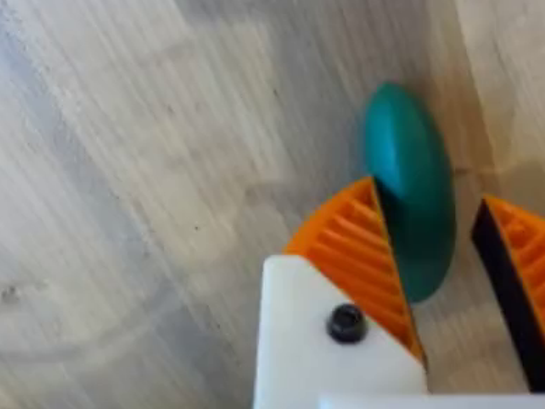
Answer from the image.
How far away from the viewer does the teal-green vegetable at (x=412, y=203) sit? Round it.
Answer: ~18 centimeters
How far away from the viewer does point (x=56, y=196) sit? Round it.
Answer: ~20 centimeters
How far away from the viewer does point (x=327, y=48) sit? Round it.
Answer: ~19 centimeters
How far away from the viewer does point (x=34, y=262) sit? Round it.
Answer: ~20 centimeters
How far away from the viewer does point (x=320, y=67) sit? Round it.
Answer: ~20 centimeters
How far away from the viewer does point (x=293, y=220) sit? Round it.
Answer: ~21 centimeters
